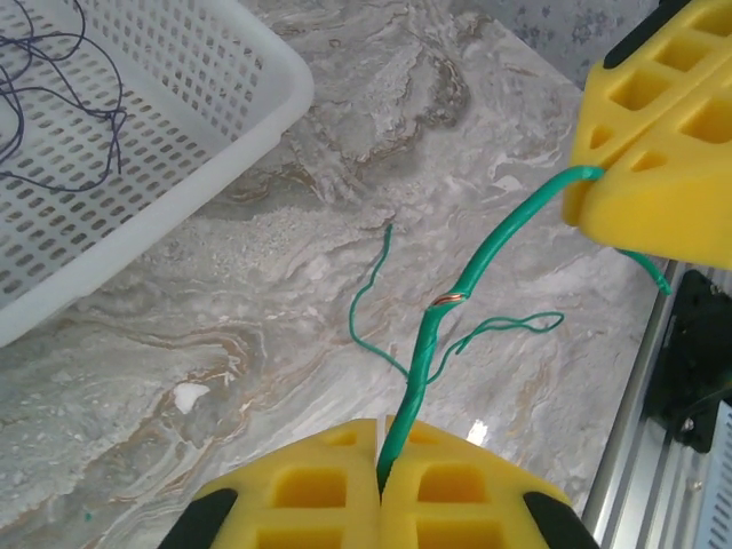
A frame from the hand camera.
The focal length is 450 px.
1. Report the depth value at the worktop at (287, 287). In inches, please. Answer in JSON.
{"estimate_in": 13.6}
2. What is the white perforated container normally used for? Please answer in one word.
Storage
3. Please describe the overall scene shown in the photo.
Two yellow grippers hold a green wire above a grey and brown marble-patterned surface, and a small patch of copper is exposed where its covering is open. A thinner green strand lies on the surface below. A white perforated basket containing a dark, tangled cord is at the upper left, and metal railing and black hardware are visible at the lower right.
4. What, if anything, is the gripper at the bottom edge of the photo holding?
A green insulated wire
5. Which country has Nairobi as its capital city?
Kenya
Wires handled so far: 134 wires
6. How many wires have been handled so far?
134 wires
